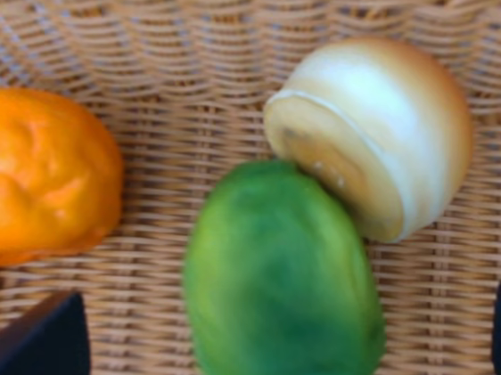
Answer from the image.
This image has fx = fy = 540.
- How should the jaws travel relative to themselves to get to the orange located at (45, 174), in meters?
- 0.073 m left, then 0.012 m up, then 0.053 m forward
- In the wrist camera image, what side-to-side and up-down translation aligns the tool tip with the pale peach located at (380, 130), in meters?
- 0.028 m right, then 0.026 m up
- In the gripper's own frame, what is the left/right and up/down move toward the tan basket located at (166, 12), in meters?
- 0.041 m left, then 0.055 m up
- How far does the TCP still need to travel forward to reach the level of the green fruit located at (282, 289), in meters?
- Approximately 0.035 m
- How far past the fingertips, in the pointing direction, is the pale peach located at (380, 130), in meters?
- Approximately 0.054 m
- Is the gripper going to be short of the tan basket located at (166, 12) even after moving 0.071 m in the direction it points? Yes or no?
- Yes
